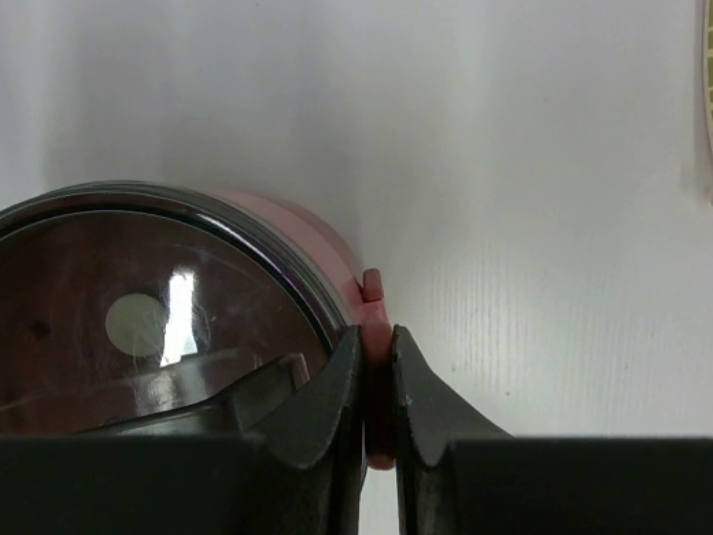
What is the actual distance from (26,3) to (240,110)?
14.0 centimetres

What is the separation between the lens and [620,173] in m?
0.314

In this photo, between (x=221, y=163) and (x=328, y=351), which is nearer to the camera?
(x=328, y=351)

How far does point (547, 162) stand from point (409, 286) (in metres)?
0.112

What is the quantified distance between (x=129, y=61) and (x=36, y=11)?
0.061 m

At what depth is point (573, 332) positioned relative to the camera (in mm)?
327

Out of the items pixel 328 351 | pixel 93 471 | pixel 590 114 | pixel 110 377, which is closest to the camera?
pixel 93 471

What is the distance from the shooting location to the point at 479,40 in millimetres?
310

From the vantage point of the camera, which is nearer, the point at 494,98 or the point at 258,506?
the point at 258,506

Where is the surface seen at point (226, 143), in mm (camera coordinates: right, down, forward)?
(-77, -74, 324)

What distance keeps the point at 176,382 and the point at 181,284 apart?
3.4 centimetres

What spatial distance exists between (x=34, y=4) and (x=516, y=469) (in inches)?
15.26

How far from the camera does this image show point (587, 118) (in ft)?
1.022

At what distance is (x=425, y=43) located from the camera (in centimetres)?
31.1

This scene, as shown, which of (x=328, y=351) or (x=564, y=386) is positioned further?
(x=564, y=386)

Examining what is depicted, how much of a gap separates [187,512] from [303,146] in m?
0.304

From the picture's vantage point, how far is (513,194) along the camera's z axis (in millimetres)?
319

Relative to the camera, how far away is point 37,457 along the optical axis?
34mm

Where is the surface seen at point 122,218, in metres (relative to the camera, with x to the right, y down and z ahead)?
(-0.072, -0.015, 0.167)

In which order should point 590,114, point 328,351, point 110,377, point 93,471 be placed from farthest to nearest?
1. point 590,114
2. point 110,377
3. point 328,351
4. point 93,471

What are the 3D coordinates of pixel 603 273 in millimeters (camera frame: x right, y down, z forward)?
(152, 4, 322)

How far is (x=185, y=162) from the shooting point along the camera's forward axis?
32.6 centimetres

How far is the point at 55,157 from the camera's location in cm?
33.0
